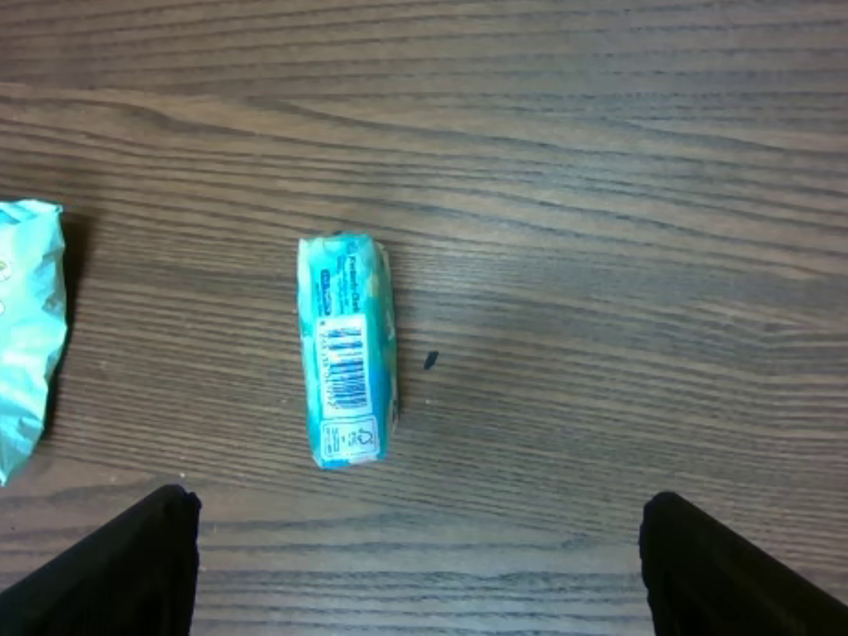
For the next grasp on the white label at pixel [341, 349], shift left or shift right?
left
For the next grasp on the mint-green packet at pixel [347, 288], shift left or shift right?
left
What's the approach distance from the fingertips to the mint-green packet at pixel [347, 288], in inches?
approximately 4.1 in
